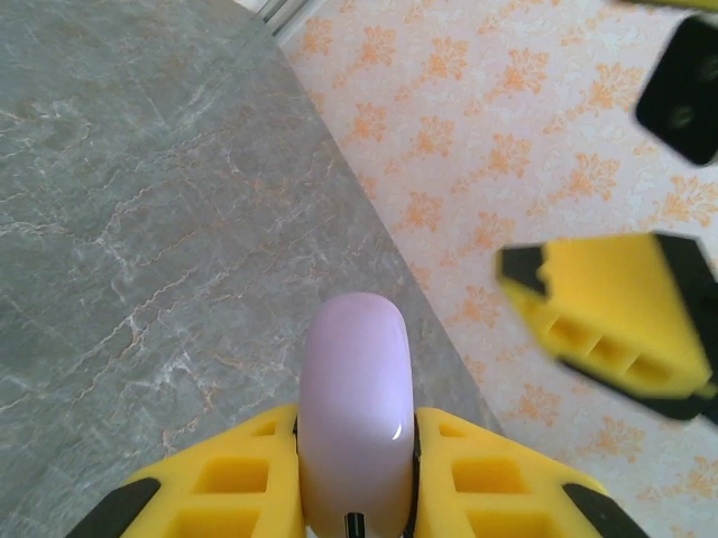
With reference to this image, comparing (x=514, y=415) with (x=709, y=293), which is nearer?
(x=709, y=293)

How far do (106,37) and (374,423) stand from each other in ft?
1.131

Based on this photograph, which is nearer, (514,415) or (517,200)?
(517,200)

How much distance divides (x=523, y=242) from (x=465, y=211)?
0.080m

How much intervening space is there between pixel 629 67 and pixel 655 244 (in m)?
0.413

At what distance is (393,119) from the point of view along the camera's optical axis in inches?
22.59

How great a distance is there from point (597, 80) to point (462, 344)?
0.342 m

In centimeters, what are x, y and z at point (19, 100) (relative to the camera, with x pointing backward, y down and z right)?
(-22.3, -8.7, -17.1)

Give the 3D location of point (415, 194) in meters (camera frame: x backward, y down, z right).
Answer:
(-0.576, -0.099, 0.081)

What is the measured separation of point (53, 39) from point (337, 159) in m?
0.304

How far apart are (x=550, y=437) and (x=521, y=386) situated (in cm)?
7.2

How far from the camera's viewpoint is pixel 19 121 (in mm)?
218

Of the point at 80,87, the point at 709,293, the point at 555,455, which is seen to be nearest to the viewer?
the point at 709,293

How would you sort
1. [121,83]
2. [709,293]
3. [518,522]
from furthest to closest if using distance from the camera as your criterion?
[121,83] > [709,293] > [518,522]

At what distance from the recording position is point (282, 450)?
0.240 feet

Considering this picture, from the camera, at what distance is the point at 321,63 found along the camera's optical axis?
23.83 inches

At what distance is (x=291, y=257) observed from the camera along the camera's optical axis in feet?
1.131

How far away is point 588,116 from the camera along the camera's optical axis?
18.84 inches

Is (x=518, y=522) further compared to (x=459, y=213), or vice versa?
(x=459, y=213)

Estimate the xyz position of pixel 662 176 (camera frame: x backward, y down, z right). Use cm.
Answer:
(-45.8, -9.8, 32.4)

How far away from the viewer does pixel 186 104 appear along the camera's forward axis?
1.105ft

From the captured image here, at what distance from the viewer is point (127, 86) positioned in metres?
0.293

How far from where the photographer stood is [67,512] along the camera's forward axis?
0.156m
